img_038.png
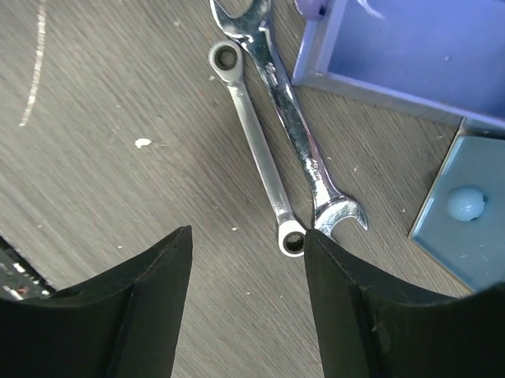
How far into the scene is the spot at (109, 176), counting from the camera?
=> 8 inches.
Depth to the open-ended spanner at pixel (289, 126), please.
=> 8 inches.
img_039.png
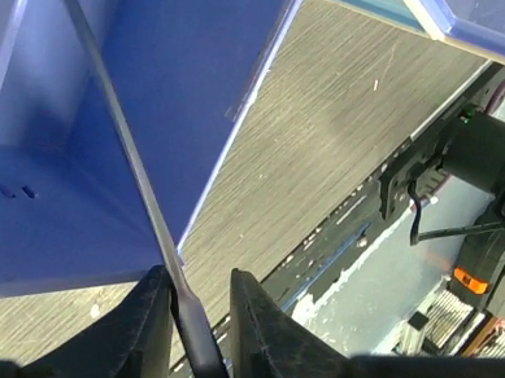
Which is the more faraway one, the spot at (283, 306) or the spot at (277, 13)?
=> The spot at (283, 306).
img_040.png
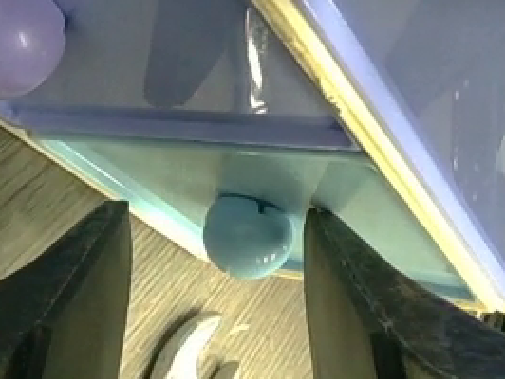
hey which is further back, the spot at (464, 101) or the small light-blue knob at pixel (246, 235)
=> The small light-blue knob at pixel (246, 235).
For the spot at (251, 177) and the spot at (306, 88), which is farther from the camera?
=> The spot at (251, 177).
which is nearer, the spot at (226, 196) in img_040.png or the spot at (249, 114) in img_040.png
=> The spot at (249, 114) in img_040.png.
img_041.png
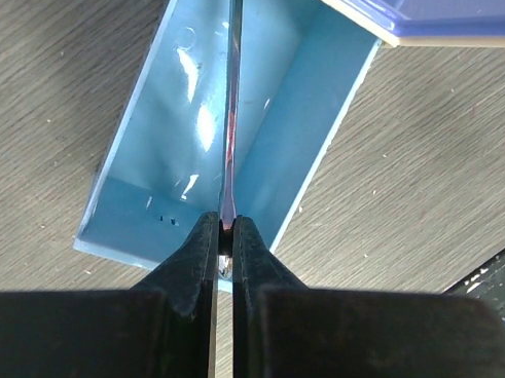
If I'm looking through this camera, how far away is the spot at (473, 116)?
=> 10 inches.
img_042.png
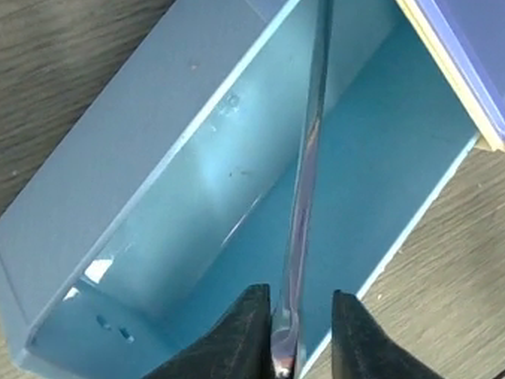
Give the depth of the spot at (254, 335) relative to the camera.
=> 4 inches.
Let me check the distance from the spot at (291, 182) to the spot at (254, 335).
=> 4 inches.
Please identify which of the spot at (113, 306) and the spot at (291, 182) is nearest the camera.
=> The spot at (113, 306).
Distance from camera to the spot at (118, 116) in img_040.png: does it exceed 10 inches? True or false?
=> False.
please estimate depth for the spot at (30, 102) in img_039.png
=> 7 inches.
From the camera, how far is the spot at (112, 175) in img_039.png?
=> 7 inches.
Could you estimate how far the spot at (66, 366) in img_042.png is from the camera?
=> 5 inches.
